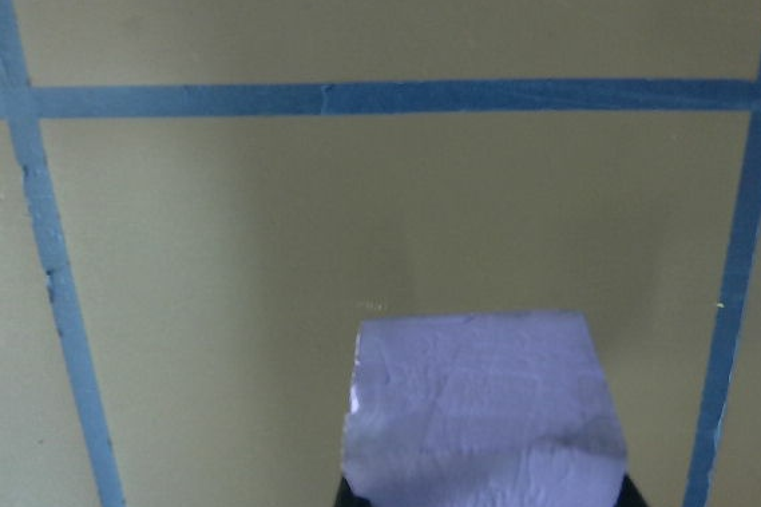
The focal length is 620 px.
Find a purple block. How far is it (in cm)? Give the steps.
Position in the image: (486, 452)
Edges: (344, 448), (623, 448)
Span in pixels = 623 - 344 = 279 px
True span: about 5.9 cm
Distance from the camera = focal length * true span / span in pixels = 620 * 5.9 / 279 = 13.1 cm
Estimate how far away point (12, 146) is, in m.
0.201
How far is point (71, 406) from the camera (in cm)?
23.7
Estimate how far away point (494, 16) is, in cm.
18.9
